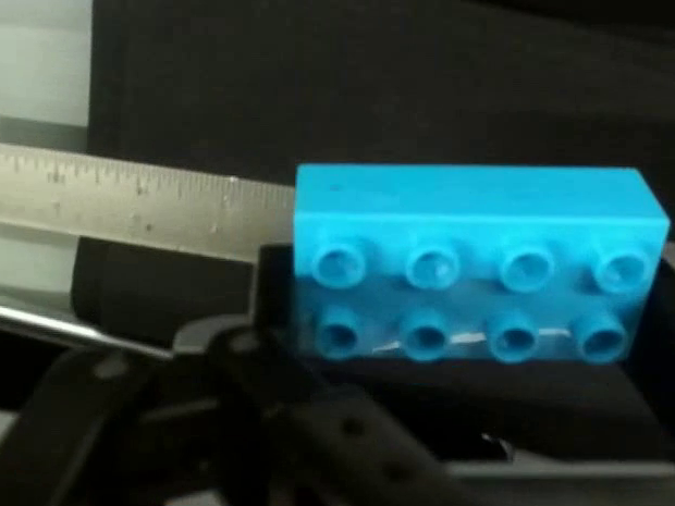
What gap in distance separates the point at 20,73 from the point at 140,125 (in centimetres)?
6.5

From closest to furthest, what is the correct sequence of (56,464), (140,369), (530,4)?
1. (56,464)
2. (140,369)
3. (530,4)

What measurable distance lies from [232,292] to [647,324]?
0.418ft

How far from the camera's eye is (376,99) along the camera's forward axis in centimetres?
23.5

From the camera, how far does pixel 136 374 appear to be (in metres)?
0.11

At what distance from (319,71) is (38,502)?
0.17 m

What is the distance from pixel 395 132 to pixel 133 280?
0.09 m

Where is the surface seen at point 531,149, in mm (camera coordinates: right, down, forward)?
(57, -30, 236)

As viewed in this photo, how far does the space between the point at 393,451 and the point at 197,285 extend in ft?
0.53

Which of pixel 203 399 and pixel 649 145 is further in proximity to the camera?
pixel 649 145

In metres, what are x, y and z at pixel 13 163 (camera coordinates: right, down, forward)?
(-0.098, -0.027, 0.239)

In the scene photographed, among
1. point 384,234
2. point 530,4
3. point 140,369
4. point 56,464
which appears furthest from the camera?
point 530,4

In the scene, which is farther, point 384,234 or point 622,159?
point 622,159

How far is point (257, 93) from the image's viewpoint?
9.37 inches

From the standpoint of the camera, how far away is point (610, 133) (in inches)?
9.10

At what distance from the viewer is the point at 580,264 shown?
149 millimetres

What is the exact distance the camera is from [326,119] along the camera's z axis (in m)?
0.24

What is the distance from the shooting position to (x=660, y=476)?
0.10 meters

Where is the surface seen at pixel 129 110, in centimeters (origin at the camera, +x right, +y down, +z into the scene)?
(-6.4, -4.4, 24.5)

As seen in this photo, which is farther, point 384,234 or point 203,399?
point 384,234

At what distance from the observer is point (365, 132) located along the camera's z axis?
24.0cm

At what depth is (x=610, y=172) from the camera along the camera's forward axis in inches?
6.33
